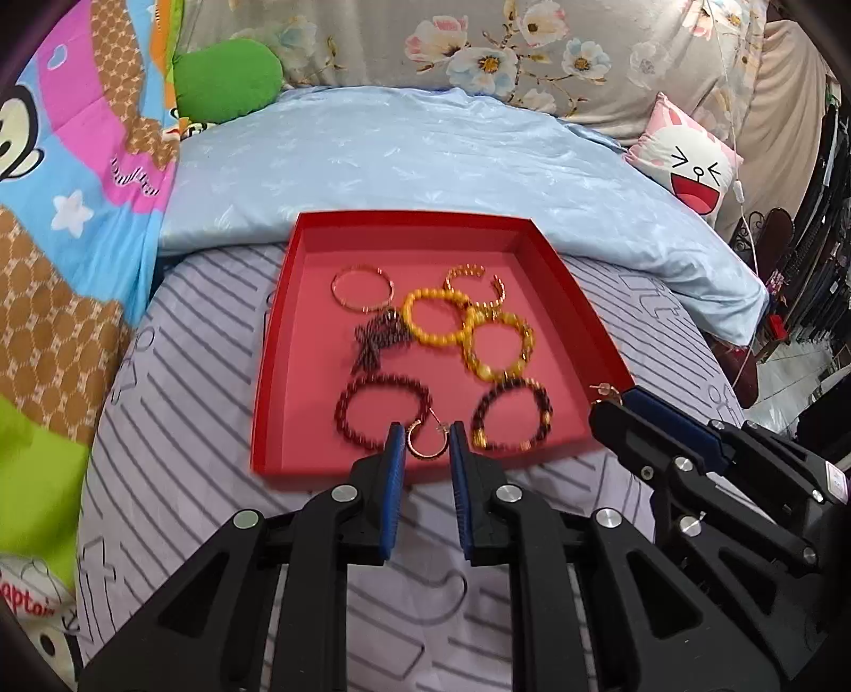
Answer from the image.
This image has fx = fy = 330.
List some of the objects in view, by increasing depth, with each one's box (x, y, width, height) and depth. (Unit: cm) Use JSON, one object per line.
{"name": "dark red beaded bracelet", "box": [471, 377, 82, 75], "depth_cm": 20.7}
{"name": "dark red beaded bracelet", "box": [335, 373, 97, 78], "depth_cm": 22.9}
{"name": "red tray", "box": [251, 211, 382, 279], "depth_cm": 23.9}
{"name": "yellow beaded bracelet", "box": [461, 307, 74, 76], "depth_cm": 26.4}
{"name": "yellow beaded bracelet", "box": [401, 289, 69, 58], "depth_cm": 28.0}
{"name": "thin gold bangle", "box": [444, 263, 62, 47], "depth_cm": 31.8}
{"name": "light blue blanket", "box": [160, 87, 607, 257], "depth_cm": 33.7}

